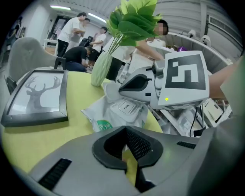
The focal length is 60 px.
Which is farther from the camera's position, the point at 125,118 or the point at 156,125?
the point at 156,125

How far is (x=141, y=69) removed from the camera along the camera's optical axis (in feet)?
0.472

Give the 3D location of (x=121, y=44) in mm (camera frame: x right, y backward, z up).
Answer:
(-9, -173, 197)

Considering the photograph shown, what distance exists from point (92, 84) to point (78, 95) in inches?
3.41

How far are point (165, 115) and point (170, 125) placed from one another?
0.248 metres

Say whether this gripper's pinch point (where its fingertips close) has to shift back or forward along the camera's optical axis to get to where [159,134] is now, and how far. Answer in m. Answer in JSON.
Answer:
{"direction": "back", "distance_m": 0.050}

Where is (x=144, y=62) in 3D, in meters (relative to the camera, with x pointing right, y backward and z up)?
(0.384, -0.955, 0.651)

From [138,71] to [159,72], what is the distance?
70mm

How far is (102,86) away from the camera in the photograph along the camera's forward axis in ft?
0.797

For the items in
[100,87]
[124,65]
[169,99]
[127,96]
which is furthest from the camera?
[124,65]

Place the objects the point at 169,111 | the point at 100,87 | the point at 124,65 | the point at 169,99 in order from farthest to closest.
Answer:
1. the point at 124,65
2. the point at 169,111
3. the point at 100,87
4. the point at 169,99

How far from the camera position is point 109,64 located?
0.182 m

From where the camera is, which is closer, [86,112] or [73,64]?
[86,112]

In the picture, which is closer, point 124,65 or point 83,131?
point 83,131

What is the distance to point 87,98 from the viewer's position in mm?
150

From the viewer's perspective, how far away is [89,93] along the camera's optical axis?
6.61 inches

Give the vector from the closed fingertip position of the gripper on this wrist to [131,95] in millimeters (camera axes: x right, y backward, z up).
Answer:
(11, -43, 59)

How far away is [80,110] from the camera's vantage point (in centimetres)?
11.2

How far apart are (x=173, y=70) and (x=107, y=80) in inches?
12.69

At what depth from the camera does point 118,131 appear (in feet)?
0.276

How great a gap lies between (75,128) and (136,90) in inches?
6.17

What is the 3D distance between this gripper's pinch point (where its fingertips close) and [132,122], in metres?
0.022

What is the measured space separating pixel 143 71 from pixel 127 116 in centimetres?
12.0

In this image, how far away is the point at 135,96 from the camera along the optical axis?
0.144 meters

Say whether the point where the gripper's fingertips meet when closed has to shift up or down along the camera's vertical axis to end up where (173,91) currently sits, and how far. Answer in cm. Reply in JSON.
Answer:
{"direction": "up", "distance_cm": 6.0}

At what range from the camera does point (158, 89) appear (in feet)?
0.332

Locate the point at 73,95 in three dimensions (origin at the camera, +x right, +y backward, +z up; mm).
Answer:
(-136, -125, 4)
